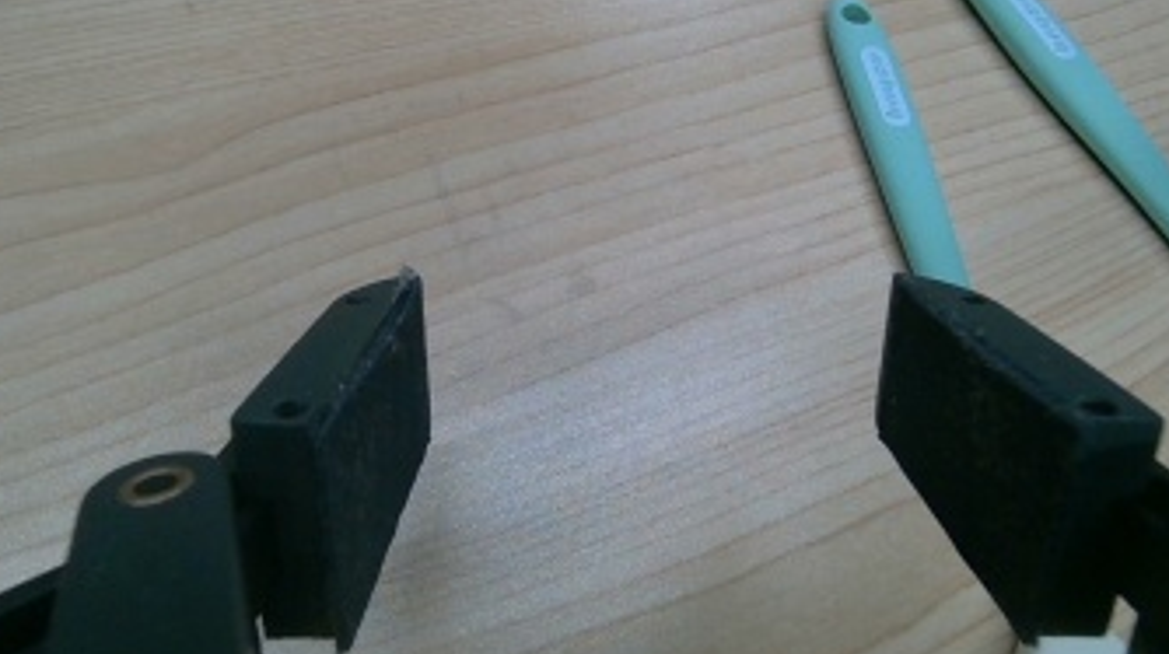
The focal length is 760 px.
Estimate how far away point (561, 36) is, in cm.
18.6
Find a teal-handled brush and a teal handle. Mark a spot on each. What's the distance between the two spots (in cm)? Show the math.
Teal-handled brush: at (1037, 43), depth ≈ 19.3 cm
Teal handle: at (880, 99), depth ≈ 17.8 cm
Difference across the image ≈ 5.0 cm
Depth difference = 19.3 - 17.8 = 1.5 cm
Straight-line distance = √(difference across the image² + depth difference²) = √(5.0² + 1.5²) = 5.2 cm
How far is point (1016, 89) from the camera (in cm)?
19.5
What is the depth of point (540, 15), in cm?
18.8
